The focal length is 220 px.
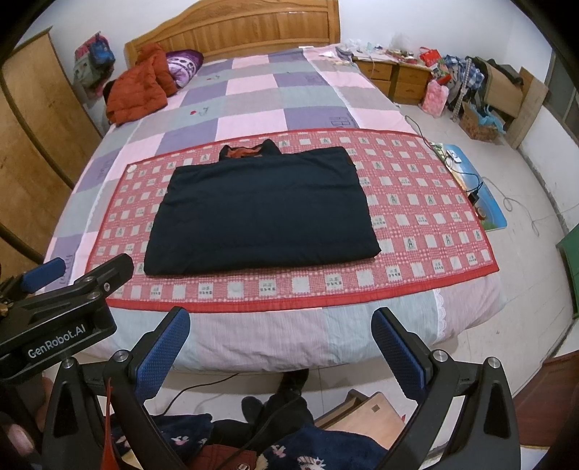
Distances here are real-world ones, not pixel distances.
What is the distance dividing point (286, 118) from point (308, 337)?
0.905 metres

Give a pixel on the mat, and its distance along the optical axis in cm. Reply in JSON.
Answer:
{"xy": [427, 224], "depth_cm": 60.1}

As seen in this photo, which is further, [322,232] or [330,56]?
[330,56]

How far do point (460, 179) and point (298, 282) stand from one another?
1.025 meters

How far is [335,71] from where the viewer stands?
1.246 metres

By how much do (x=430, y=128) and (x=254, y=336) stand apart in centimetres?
239.5

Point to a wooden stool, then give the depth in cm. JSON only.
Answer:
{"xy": [366, 415], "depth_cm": 52.8}

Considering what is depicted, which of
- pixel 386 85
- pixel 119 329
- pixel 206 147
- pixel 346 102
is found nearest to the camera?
pixel 119 329

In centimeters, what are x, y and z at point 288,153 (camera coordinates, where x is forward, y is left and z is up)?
(74.1, -1.8, 32.5)

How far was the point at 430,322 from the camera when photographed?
47.2cm

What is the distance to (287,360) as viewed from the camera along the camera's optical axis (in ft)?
1.593

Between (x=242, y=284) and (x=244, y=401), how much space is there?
70.1 cm

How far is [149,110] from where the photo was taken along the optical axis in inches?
44.95

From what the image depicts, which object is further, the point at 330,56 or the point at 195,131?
the point at 330,56

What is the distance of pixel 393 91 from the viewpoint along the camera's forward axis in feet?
5.540

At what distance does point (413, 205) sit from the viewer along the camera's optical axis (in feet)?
2.086

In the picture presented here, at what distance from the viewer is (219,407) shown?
0.836m

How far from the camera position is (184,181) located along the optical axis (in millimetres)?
717

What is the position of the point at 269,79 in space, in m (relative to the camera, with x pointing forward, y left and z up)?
(1.181, 0.095, 1.099)
